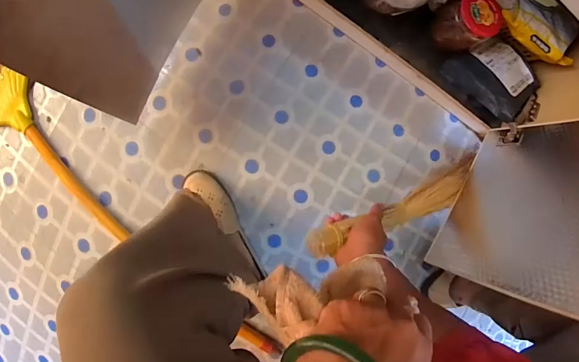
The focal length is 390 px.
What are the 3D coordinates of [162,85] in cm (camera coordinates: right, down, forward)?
(-22.9, -15.5, 63.9)

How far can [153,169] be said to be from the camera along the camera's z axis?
0.654 metres

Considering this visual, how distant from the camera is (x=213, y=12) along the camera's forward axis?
0.644 meters

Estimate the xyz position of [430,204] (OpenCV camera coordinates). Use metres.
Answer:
(0.245, 0.046, 0.648)

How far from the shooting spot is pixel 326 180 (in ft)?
2.308

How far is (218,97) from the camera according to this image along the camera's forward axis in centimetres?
65.8

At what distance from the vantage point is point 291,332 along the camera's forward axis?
24.5 cm

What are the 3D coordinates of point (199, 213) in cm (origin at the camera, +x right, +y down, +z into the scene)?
(-12.5, 4.7, 52.3)

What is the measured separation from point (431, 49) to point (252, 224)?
1.497 feet

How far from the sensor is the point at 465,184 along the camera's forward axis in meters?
0.682

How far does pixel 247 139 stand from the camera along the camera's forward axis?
67.5 cm

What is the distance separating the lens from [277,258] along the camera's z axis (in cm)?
70.0

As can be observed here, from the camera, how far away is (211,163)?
2.180ft
